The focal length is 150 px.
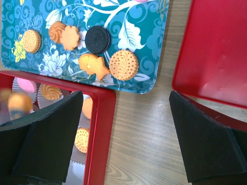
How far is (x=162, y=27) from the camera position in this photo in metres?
0.208

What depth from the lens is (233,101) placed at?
194mm

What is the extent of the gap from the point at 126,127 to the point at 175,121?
13.0cm

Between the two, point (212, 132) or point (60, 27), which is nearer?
point (212, 132)

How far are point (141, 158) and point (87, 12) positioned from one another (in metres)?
0.271

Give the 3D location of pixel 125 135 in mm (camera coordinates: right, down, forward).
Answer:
(1, 72, 260)

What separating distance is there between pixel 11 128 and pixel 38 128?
15 millimetres

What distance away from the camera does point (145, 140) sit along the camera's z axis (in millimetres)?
247

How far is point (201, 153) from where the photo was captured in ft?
0.300

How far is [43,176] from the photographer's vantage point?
0.289 feet

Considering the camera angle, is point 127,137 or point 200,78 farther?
point 127,137

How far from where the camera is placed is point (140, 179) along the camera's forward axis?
0.839ft

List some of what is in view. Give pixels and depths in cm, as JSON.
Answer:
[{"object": "teal tray", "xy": [148, 42], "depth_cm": 22.9}, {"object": "cookies", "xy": [123, 64], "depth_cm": 23.5}]

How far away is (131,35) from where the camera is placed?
0.782 ft

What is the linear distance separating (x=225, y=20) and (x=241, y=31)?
2.3 cm

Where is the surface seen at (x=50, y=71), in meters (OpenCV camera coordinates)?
(-0.157, -0.047, 0.314)

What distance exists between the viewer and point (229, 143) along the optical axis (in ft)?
0.217

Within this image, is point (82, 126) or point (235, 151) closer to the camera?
point (235, 151)
